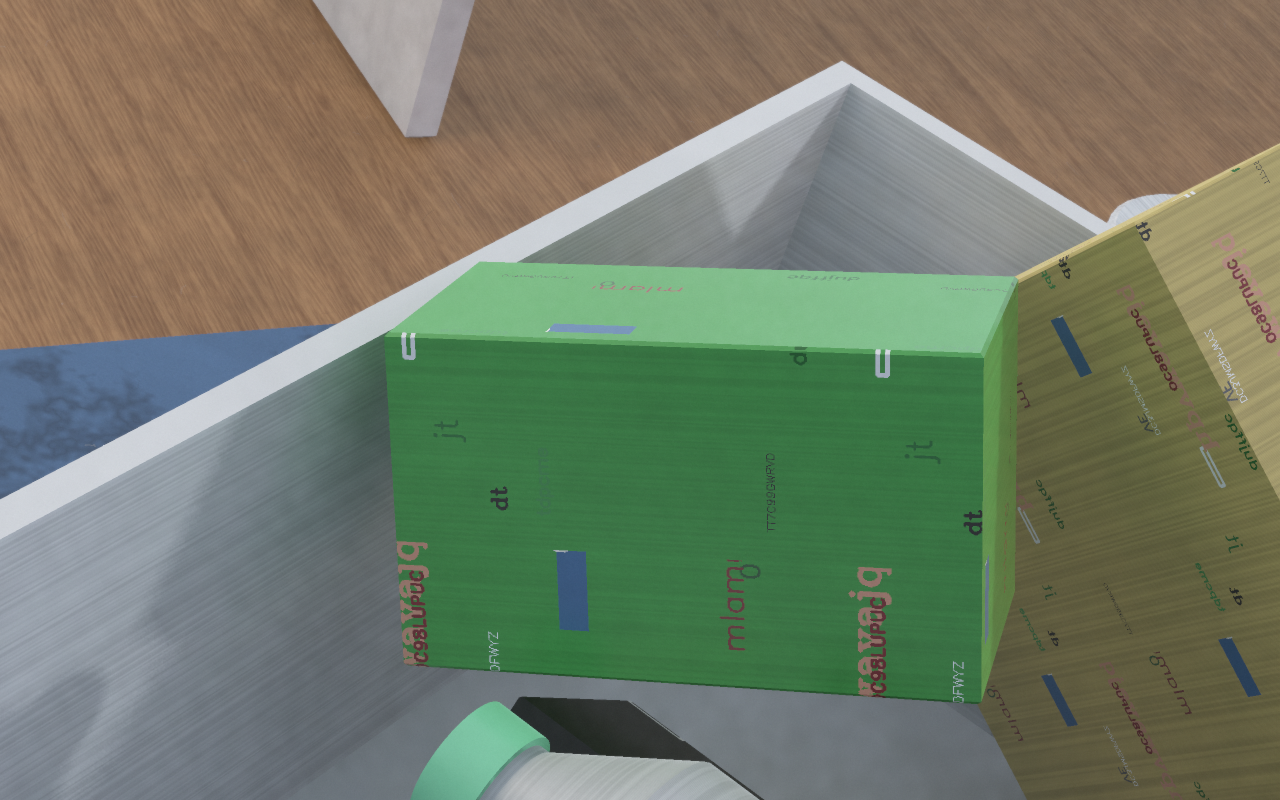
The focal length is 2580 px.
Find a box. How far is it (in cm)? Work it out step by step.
Pixel: (709, 476)
Endpoints: (392, 473), (1015, 490)
Apparent span = sqrt((1015 - 392)^2 + (490 - 473)^2) = 623 px
Real span ≈ 13.8 cm
Depth = focal length * real span / apparent span = 2580 * 13.8 / 623 = 57.1 cm
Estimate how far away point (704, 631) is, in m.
0.548
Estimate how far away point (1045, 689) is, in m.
0.661
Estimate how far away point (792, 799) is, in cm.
74.2
